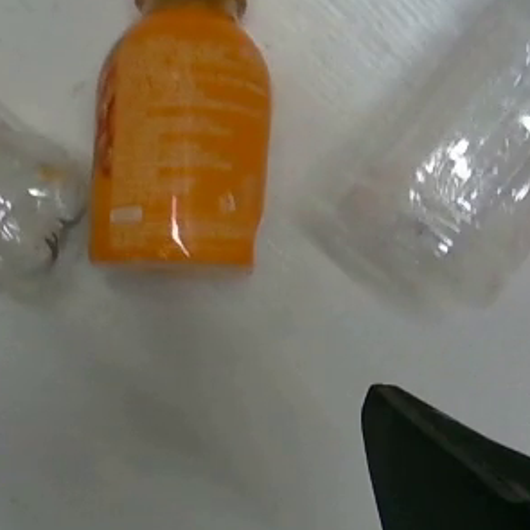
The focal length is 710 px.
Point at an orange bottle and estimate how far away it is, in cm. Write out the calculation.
Pixel: (184, 87)
Opposite edges: (99, 93), (270, 104)
Size in pixels = sqrt((270 - 99)^2 + (104 - 93)^2) = 171 px
Actual size ≈ 5.9 cm
Depth = focal length * actual size / size in pixels = 710 * 5.9 / 171 = 24.5 cm
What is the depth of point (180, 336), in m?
0.311
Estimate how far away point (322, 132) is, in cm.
28.5
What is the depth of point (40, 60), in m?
0.291
